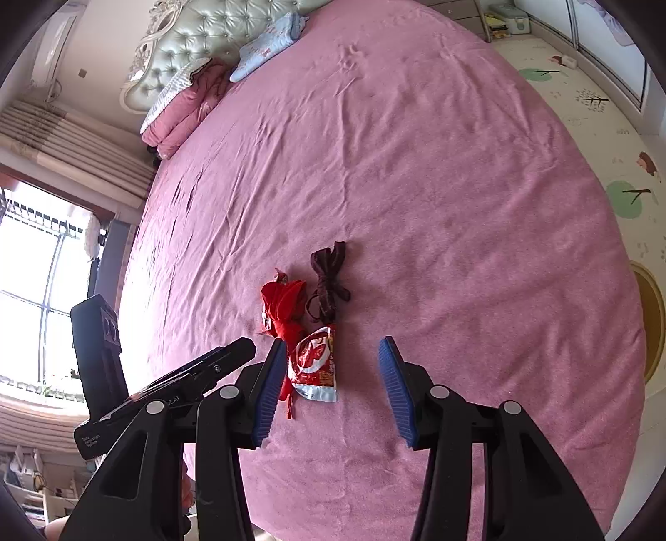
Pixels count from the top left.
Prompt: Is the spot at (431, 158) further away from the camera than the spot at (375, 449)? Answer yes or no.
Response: yes

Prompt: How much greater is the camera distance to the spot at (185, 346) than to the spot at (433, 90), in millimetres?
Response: 214 millimetres.

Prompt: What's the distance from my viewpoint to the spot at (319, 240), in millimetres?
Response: Roughly 375 millimetres.

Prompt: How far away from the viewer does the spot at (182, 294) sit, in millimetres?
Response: Somewhere near 602 millimetres.

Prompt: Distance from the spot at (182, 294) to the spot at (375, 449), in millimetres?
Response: 594 millimetres

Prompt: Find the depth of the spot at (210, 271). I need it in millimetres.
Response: Its depth is about 541 millimetres.

